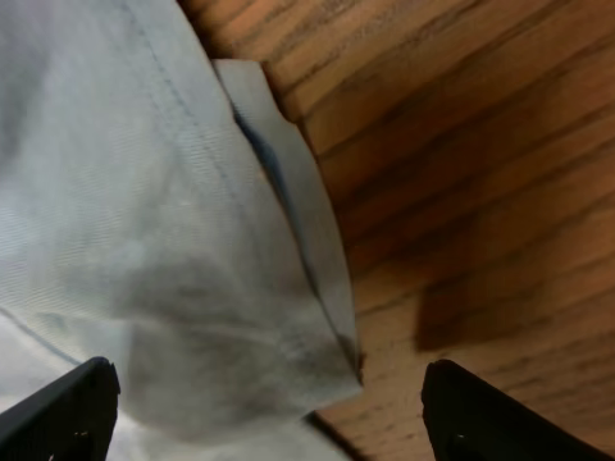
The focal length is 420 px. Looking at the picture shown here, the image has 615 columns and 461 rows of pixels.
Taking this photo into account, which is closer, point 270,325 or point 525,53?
point 525,53

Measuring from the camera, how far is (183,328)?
0.362ft

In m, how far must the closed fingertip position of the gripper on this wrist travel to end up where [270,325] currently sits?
0.022

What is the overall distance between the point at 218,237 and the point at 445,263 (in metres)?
0.057

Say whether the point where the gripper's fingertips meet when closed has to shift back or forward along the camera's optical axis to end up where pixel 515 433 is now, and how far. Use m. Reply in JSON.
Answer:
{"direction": "back", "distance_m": 0.029}

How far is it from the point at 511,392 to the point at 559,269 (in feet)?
0.112

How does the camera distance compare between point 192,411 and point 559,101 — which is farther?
point 192,411

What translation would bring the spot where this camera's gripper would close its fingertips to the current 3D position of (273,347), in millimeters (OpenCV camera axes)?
(-1, -1, 22)

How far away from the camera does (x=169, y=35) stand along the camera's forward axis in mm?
95

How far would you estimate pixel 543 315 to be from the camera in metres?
0.103

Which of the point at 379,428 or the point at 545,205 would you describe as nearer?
the point at 545,205

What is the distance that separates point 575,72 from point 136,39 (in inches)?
3.79

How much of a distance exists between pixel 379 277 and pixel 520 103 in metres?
0.049

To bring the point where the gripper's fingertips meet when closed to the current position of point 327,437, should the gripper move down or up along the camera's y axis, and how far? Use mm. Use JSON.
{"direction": "down", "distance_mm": 26}

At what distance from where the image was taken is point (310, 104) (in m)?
0.098

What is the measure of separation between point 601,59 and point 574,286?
48 mm

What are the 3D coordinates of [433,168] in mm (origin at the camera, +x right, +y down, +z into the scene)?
(28, -14, 97)

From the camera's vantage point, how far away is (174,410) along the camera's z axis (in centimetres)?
11.3

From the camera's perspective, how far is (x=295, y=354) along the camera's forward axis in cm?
11.6

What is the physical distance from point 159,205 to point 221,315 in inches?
1.34

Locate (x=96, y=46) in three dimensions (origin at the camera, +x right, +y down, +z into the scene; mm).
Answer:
(-52, -45, 97)

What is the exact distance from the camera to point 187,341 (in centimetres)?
11.1

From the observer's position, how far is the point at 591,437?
10.9 centimetres

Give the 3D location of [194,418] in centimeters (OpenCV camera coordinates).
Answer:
(-3.2, 5.3, 11.5)

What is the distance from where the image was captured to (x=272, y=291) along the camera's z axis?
4.42 inches
